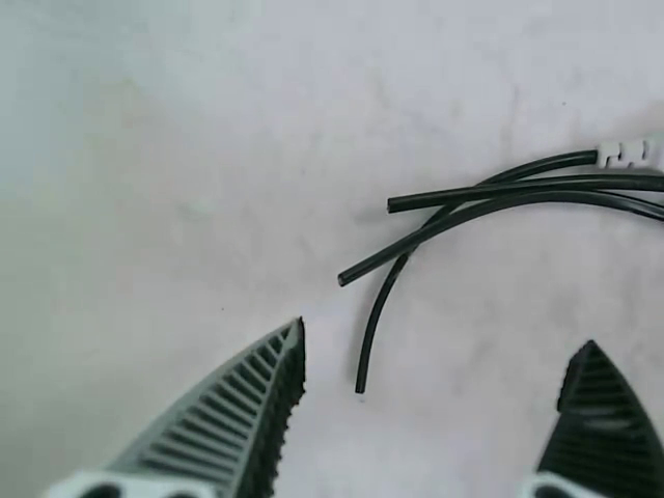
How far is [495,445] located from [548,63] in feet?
0.437

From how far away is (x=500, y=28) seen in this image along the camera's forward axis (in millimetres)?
164

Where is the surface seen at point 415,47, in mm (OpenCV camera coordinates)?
(29, -71, 165)

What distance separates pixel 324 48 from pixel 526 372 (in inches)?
5.27

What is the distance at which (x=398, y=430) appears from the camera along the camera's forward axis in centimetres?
16.4

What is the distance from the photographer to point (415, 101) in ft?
0.540

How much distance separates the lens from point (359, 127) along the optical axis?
0.165m

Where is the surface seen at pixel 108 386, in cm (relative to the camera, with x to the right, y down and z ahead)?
(-8.1, 4.9, 16.9)

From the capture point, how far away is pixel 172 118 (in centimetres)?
16.9

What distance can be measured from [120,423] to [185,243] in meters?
0.069

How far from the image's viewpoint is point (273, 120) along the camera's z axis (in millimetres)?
167

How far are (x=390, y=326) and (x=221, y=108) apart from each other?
0.098 meters

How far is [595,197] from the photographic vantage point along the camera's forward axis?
0.156m

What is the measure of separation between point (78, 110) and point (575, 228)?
0.595 ft

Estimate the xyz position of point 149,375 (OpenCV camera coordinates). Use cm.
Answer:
(-6.6, 4.4, 16.8)

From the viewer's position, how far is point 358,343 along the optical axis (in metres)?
0.165

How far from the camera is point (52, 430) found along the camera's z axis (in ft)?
0.557

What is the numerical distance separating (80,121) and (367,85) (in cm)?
10.5
